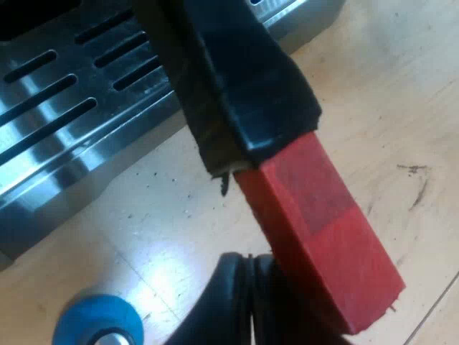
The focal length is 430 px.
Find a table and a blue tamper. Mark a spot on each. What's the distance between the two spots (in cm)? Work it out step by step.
Table: pixel (387, 108), depth ≈ 39.8 cm
Blue tamper: pixel (97, 323), depth ≈ 23.7 cm
Offset in the image plane ≈ 25.8 cm
Depth offset = 39.8 - 23.7 = 16.1 cm
Straight-line distance = √(offset in the image plane² + depth offset²) = √(25.8² + 16.1²) = 30.4 cm
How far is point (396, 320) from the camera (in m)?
0.346
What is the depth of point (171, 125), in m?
0.286
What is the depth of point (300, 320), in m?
0.081
